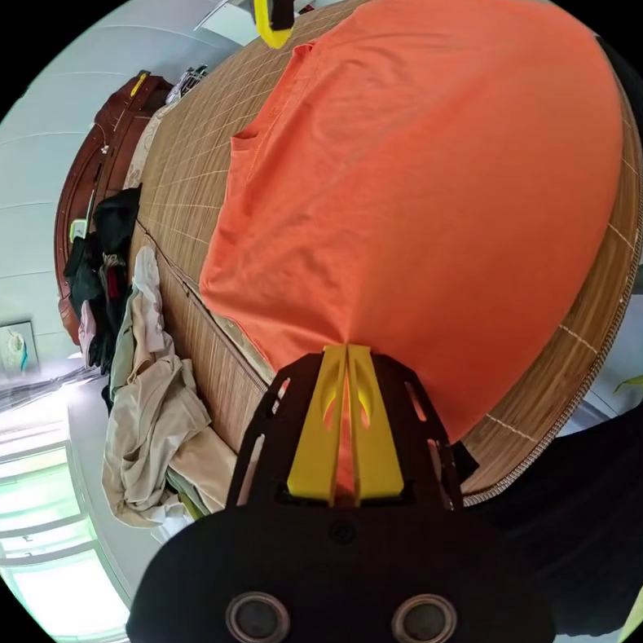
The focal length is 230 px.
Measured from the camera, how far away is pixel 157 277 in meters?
0.659

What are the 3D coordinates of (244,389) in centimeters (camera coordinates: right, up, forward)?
(-12.8, -10.8, 35.5)

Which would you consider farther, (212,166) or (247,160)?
(212,166)

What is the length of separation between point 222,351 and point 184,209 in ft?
1.439

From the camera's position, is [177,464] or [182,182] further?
[182,182]

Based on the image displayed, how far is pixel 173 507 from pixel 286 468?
0.579 metres

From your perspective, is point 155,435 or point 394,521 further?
point 155,435

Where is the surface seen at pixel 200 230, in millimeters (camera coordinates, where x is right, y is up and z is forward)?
(-269, 207, 459)

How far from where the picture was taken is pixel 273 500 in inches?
2.03

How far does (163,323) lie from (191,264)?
0.237m

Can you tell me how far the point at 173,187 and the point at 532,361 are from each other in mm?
981

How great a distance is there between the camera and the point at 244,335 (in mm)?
346

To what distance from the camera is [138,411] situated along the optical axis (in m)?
0.400

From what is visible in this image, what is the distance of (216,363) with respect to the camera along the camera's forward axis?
16.49 inches

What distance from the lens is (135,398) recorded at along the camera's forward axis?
1.340 feet

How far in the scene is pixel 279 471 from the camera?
6.1cm

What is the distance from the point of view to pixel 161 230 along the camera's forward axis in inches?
27.00

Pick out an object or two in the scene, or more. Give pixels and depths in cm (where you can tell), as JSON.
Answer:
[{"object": "orange shirt", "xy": [429, 183]}, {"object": "woven mat", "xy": [193, 167], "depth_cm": 53.6}]
